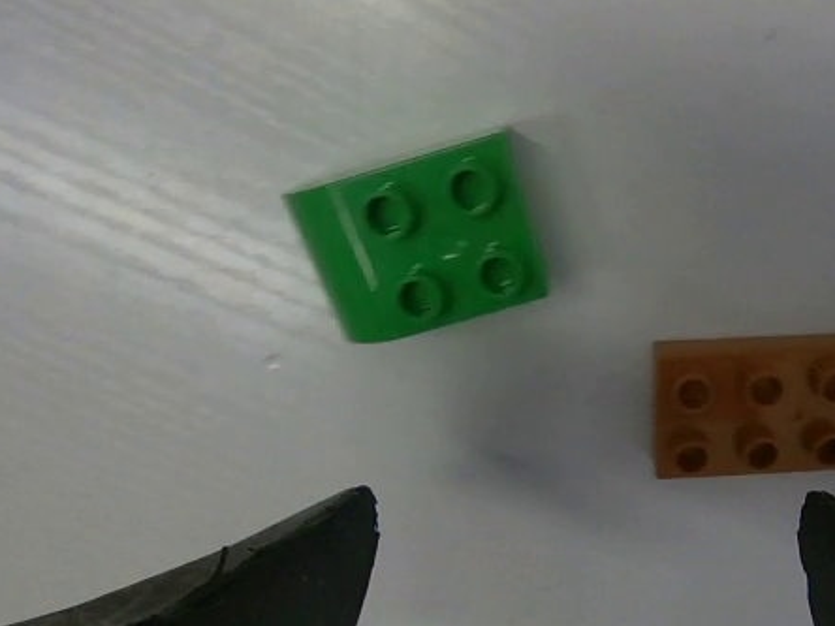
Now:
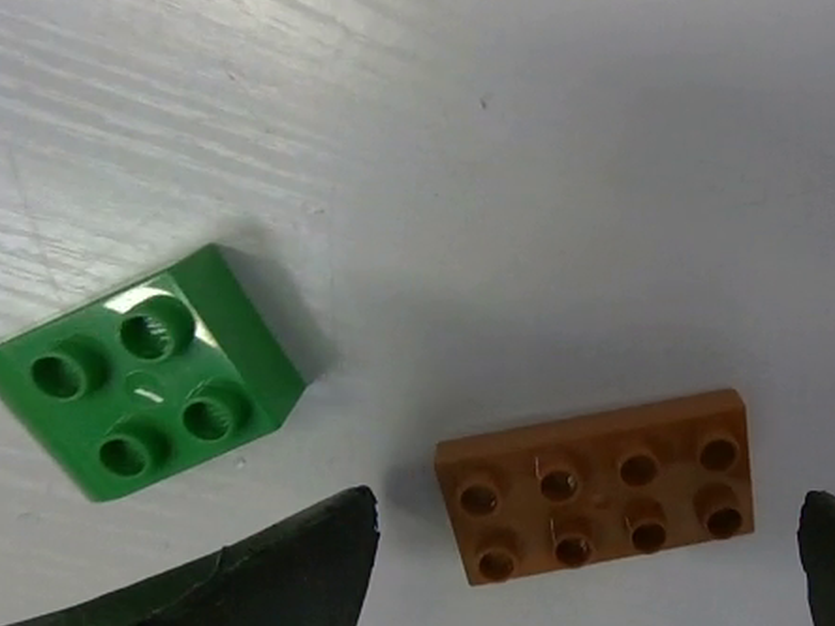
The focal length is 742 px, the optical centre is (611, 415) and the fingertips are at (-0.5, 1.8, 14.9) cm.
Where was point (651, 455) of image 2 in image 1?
out of view
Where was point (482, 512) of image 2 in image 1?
[693, 406]
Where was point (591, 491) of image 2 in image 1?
[790, 402]
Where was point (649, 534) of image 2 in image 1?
[834, 450]
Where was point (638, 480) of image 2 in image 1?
out of view
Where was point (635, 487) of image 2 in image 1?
[830, 403]
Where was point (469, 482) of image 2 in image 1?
[690, 375]
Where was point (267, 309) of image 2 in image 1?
[541, 196]
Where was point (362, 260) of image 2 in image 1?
[633, 167]
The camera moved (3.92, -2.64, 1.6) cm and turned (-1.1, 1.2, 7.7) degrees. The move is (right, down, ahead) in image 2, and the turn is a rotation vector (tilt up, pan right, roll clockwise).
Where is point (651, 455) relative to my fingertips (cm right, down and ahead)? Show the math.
In image 1: out of view, so can't triangulate
Estimated depth ≈ 14.4 cm
Right of the camera = (x - centre x) × depth / focal length = (651 - 611) × 14.4 / 742 = 0.8 cm
Down from the camera = (y - centre y) × depth / focal length = (455 - 415) × 14.4 / 742 = 0.8 cm
Offset = (right, down, depth) - fingertips = (0.8, 0.8, 14.4) - (-0.5, 1.8, 14.9) = (1.3, -1.0, -0.5) cm
Is that point where the fingertips would close? maybe
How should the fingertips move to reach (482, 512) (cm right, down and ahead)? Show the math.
In image 1: (693, 406)
Lens distortion: small
Without the rotation = (693, 406) rotated by (1.1, -1.2, -7.7) degrees = (674, 382)
Disparity in x = 674 - 482 = 192 px
Pixels from centre = 674 - 611 = 63 px
Depth = (focal length × move right - pixels from centre × move ahead) / disparity = (742 × 3.92 - 63 × 1.6) / 192 = (2908.64 - 100.8) / 192 = 2807.84 / 192 = 14.6 cm
Right of the camera = (x - centre x) × depth / focal length = (482 - 611) × 14.6 / 742 = -2.5 cm
Down from the camera = (y - centre y) × depth / focal length = (512 - 415) × 14.6 / 742 = 1.9 cm
Offset = (right, down, depth) - fingertips = (-2.5, 1.9, 14.6) - (-0.5, 1.8, 14.9) = (-2.0, 0.1, -0.3) cm
Is that point where the fingertips would close? maybe
